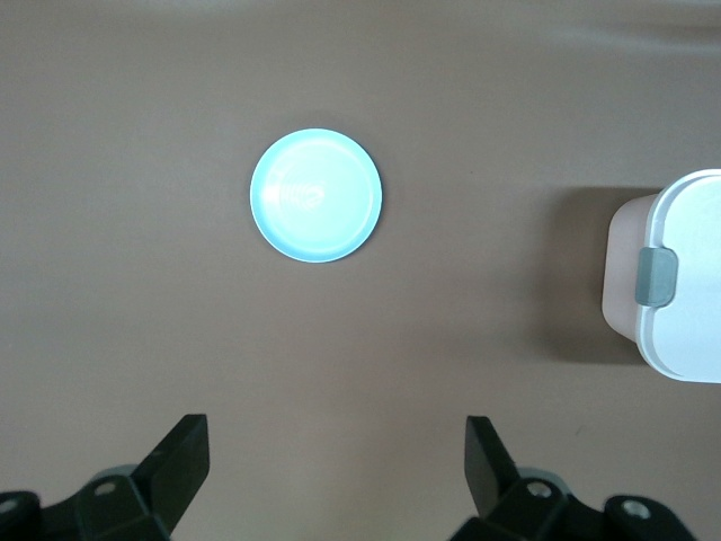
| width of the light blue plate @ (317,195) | 18.8 cm |
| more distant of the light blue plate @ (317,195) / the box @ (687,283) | the light blue plate |
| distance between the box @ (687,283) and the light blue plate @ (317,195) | 46.5 cm |
